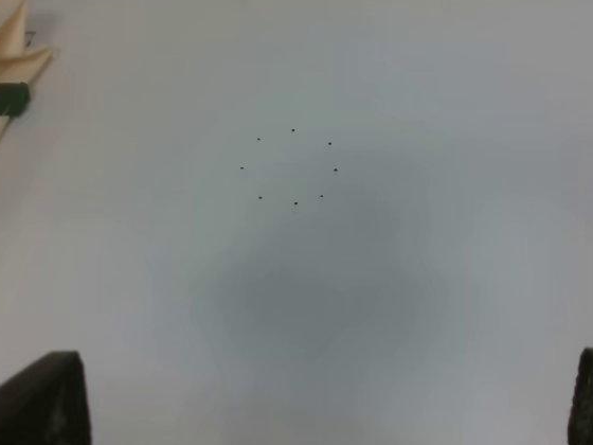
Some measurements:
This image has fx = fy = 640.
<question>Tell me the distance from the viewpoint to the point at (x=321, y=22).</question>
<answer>~675 millimeters</answer>
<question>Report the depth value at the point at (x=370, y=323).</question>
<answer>~422 millimeters</answer>
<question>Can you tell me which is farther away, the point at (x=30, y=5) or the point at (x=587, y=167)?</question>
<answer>the point at (x=30, y=5)</answer>
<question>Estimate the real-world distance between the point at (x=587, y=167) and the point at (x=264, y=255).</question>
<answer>~262 millimeters</answer>
